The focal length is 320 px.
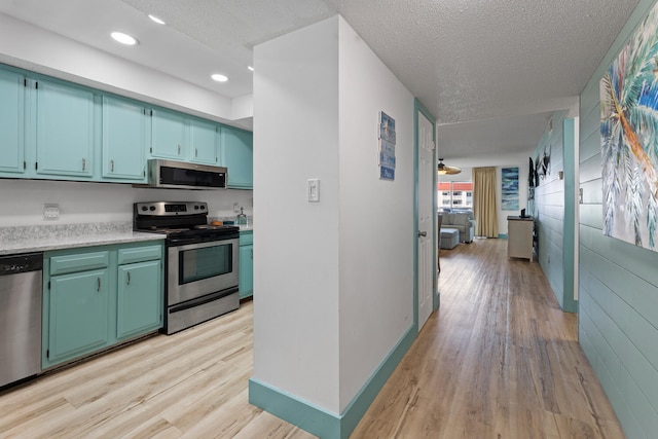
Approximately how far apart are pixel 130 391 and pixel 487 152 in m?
8.09

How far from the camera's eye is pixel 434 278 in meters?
3.45

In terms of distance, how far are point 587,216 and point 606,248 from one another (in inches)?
21.1

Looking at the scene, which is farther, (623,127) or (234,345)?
(234,345)

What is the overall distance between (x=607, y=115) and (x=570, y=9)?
0.62 metres

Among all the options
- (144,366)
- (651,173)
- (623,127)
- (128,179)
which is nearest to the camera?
(651,173)

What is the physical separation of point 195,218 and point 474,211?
378 inches

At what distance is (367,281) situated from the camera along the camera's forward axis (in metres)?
1.85

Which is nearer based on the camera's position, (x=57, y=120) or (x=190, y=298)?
(x=57, y=120)

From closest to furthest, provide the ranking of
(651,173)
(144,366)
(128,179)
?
1. (651,173)
2. (144,366)
3. (128,179)

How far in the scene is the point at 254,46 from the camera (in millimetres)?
1852

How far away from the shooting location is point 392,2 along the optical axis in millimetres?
1436

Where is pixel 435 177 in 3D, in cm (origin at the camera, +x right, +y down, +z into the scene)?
(115, -46, 346)

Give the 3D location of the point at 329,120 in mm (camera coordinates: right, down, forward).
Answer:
(3, -481, 1557)

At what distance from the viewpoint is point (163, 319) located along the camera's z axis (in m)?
2.83

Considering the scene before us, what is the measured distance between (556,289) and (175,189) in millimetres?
4682

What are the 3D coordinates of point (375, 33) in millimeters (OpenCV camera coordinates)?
(247, -984, 1688)

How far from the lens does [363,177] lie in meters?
1.77

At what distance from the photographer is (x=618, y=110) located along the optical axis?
5.11 feet

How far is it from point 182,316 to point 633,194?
127 inches

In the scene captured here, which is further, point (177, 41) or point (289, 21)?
point (177, 41)

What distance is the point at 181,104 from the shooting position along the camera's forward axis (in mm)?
3084

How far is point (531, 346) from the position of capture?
2.63 m
